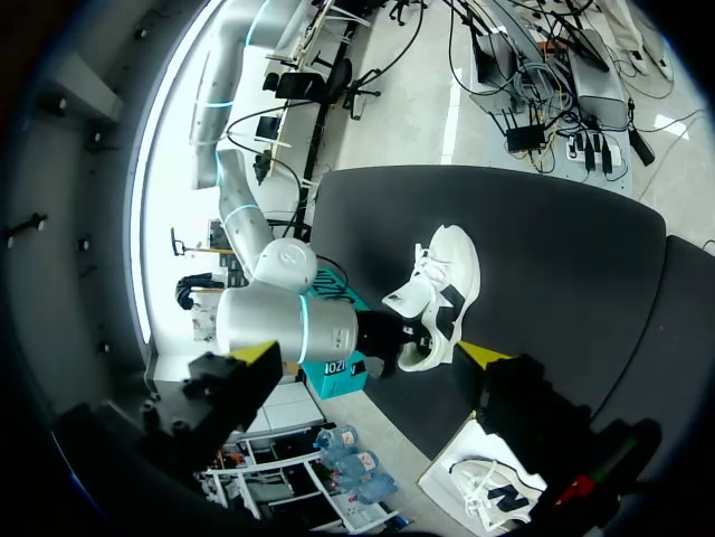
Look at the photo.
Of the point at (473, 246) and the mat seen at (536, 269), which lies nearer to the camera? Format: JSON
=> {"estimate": "mat seen at (536, 269)"}
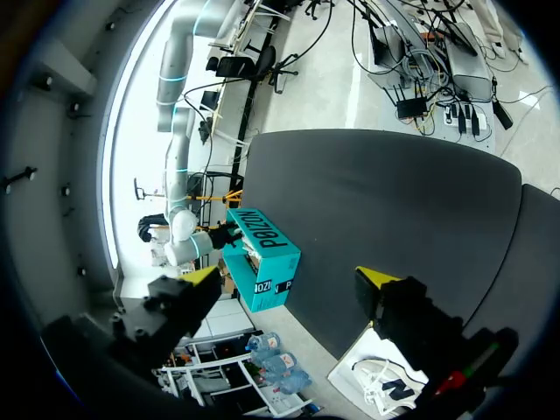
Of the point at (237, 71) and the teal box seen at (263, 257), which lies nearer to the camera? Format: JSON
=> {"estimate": "teal box seen at (263, 257)"}
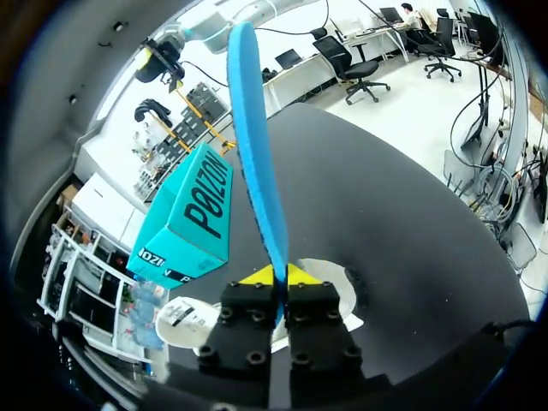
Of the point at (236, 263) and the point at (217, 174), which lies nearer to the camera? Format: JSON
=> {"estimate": "point at (236, 263)"}
